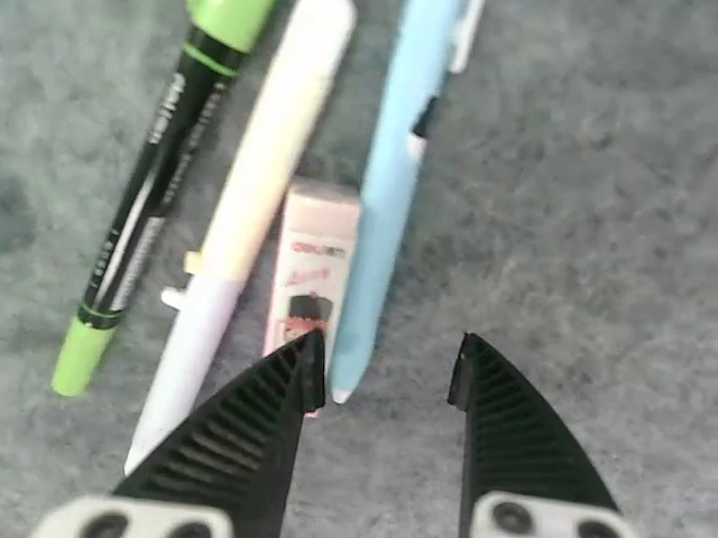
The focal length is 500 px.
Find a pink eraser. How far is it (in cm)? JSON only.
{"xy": [305, 291], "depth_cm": 11.6}
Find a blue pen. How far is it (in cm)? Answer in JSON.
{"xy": [387, 191], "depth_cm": 11.1}
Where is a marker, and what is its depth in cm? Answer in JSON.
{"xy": [157, 191], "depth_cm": 11.2}
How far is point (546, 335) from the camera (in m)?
0.137
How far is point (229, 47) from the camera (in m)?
0.099
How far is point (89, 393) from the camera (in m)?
0.149
